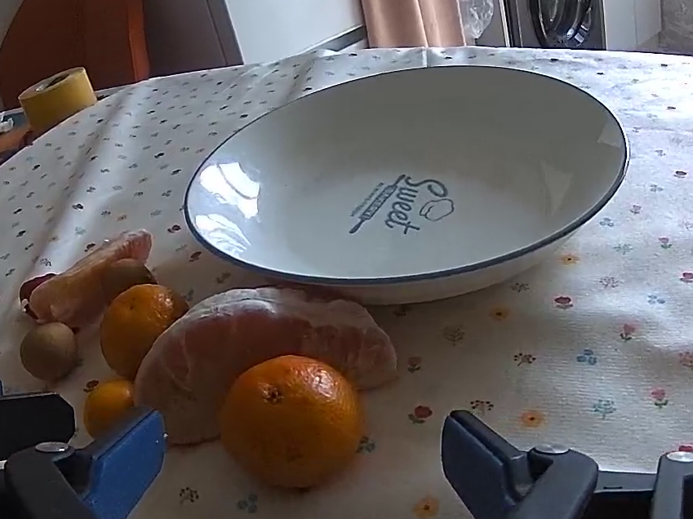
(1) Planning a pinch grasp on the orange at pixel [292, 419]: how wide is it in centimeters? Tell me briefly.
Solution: Roughly 4.1 centimeters.
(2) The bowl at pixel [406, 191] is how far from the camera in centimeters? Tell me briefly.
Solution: Looks like 29.7 centimeters.
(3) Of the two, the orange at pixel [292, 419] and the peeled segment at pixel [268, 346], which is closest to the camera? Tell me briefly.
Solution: Should be the orange.
